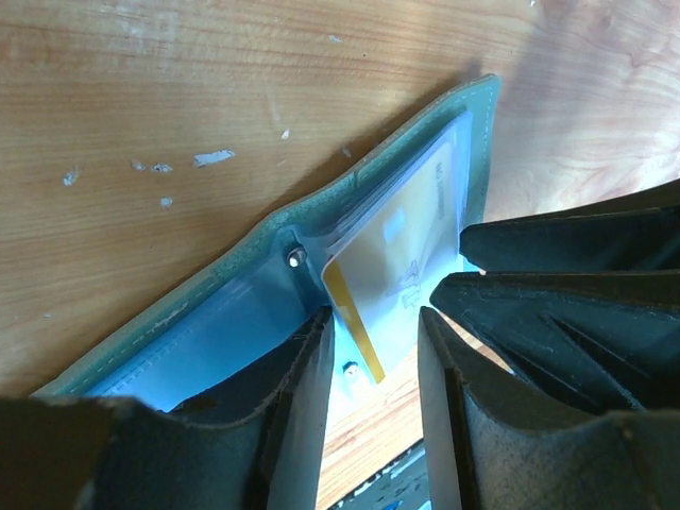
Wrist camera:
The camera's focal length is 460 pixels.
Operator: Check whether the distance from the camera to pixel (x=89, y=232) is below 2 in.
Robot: nope
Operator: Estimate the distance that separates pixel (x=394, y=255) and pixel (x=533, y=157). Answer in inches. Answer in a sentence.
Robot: A straight line from pixel (x=394, y=255) to pixel (x=533, y=157) would be 4.1 in long.
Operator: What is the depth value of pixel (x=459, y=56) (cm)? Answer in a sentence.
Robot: The camera sees pixel (x=459, y=56) at a depth of 13.3 cm.
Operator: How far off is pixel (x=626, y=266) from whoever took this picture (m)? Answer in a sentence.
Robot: From the viewpoint of this photo, pixel (x=626, y=266) is 0.154 m away.
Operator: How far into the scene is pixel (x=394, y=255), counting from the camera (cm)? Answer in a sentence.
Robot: Pixel (x=394, y=255) has a depth from the camera of 14.0 cm.
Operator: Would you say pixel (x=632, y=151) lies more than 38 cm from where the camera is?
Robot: nope
